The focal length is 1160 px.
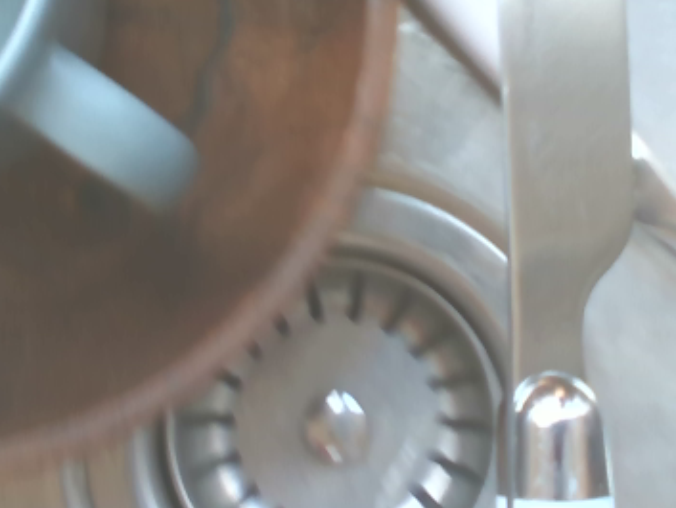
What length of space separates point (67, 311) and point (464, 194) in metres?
0.091

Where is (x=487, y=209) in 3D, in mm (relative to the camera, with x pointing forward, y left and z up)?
(261, -33, 10)

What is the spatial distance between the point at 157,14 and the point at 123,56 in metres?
0.012

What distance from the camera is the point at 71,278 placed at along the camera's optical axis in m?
0.249

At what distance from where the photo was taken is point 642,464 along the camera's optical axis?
0.259 meters

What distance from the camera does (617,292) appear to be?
260 millimetres

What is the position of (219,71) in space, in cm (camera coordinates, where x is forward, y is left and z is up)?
(25.2, 2.6, 4.0)

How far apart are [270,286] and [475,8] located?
0.087 m

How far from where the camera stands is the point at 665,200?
25.8 centimetres

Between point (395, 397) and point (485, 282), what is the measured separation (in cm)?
3.4

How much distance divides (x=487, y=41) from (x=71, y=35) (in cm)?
9.9

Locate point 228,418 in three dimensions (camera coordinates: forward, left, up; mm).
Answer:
(265, 25, -37)

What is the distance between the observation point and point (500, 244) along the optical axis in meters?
0.261

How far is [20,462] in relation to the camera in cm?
20.9

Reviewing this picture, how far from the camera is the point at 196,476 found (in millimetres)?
265

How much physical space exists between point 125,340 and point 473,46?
99mm

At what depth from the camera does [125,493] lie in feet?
0.854

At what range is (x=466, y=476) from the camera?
26.8 cm
